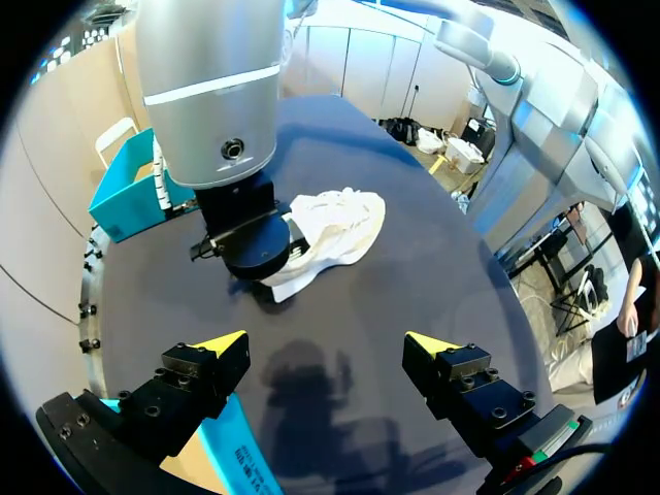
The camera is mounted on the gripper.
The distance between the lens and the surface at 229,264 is 169 millimeters.
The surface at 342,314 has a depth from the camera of 355 millimeters.
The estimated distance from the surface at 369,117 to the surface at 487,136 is 1432 millimeters.
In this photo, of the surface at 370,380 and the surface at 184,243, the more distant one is the surface at 184,243.
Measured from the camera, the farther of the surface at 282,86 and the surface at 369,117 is the surface at 369,117.
